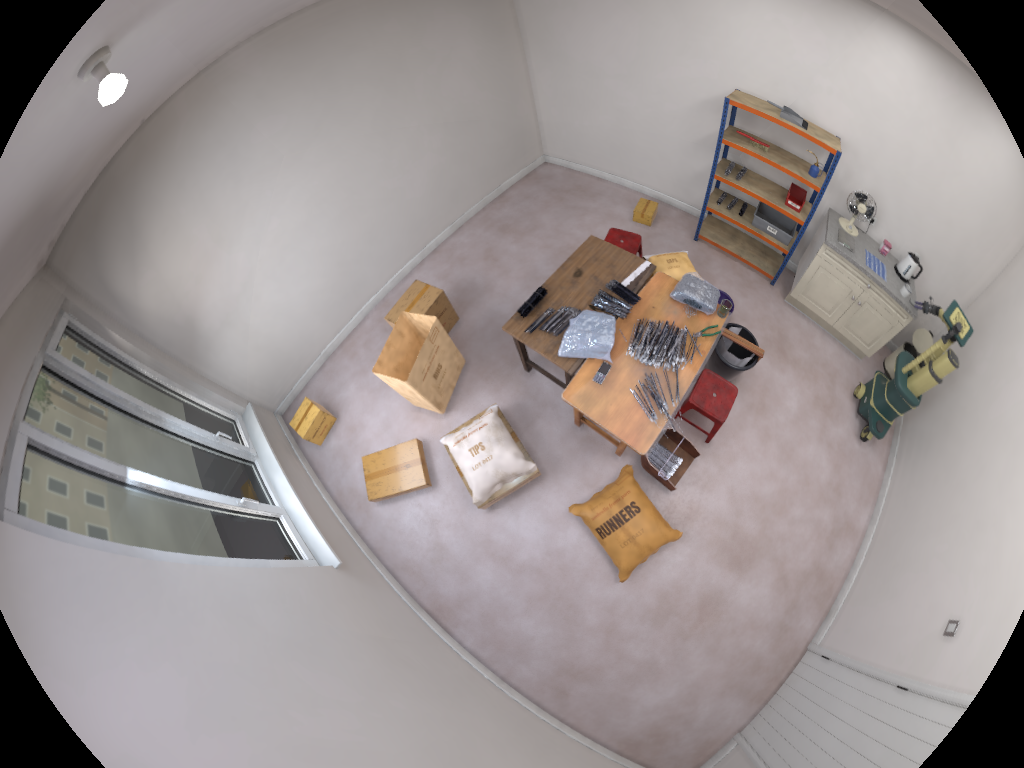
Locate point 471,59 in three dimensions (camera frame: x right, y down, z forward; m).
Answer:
(-0.369, -2.955, 2.041)

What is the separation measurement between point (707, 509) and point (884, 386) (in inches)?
72.49

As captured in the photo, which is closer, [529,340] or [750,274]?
[529,340]

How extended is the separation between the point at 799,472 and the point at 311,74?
4.46 metres

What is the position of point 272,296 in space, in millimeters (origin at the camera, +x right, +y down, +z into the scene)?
(-1937, -708, 2187)

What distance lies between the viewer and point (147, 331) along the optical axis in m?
1.37

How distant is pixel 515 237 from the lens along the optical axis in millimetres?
3121

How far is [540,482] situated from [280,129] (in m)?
3.06

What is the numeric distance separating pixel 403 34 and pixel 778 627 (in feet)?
16.91

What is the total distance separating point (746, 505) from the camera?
5.903ft

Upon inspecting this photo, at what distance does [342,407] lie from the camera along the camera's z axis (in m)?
2.72

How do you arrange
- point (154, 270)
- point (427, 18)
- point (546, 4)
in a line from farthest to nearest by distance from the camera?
point (546, 4), point (427, 18), point (154, 270)

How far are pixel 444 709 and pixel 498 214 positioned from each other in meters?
4.12

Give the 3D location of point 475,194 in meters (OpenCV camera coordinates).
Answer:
(-0.395, -2.050, 3.240)

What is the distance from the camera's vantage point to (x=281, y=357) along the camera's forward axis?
8.377 ft

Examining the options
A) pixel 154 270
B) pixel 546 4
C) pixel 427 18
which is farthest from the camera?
pixel 546 4

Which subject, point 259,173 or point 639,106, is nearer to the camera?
point 259,173

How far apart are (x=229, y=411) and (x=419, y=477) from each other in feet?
5.75

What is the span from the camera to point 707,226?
2.65 meters

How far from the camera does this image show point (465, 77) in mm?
2156

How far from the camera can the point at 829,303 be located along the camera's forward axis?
185.0 cm

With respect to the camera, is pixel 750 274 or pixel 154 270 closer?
pixel 154 270

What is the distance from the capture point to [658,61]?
5.522 ft
